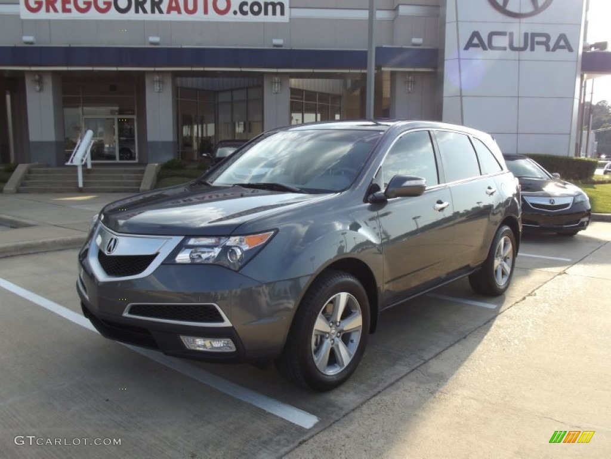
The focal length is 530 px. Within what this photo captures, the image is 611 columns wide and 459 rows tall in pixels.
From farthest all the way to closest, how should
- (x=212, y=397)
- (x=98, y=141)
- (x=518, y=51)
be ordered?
1. (x=98, y=141)
2. (x=518, y=51)
3. (x=212, y=397)

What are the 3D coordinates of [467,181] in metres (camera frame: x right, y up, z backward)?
(1.56, 0.46, -5.07)

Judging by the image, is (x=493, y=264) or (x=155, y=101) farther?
(x=155, y=101)

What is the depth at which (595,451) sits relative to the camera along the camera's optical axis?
115 inches

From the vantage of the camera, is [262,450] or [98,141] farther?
[98,141]

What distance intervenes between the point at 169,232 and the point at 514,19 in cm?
1878

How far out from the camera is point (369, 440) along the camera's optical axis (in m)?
2.97

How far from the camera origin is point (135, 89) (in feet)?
76.6

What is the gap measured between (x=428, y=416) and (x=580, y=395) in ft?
3.81

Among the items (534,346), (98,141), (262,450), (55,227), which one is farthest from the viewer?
(98,141)

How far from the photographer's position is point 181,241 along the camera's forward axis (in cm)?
309

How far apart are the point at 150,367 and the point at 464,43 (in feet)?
57.5

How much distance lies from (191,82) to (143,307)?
23243 mm

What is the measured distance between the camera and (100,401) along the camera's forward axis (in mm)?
3350

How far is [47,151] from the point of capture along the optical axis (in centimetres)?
1841

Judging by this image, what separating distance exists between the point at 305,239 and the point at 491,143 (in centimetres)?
365

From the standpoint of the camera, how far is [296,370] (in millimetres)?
3254

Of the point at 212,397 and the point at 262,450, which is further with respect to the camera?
the point at 212,397

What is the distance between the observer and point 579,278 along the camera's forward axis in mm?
6719

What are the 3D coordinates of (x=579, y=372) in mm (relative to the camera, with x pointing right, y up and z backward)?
(2050, -1064, -3938)

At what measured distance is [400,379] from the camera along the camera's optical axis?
147 inches

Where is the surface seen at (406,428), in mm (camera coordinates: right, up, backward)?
(592, -1167, -3100)

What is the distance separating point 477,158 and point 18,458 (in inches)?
185
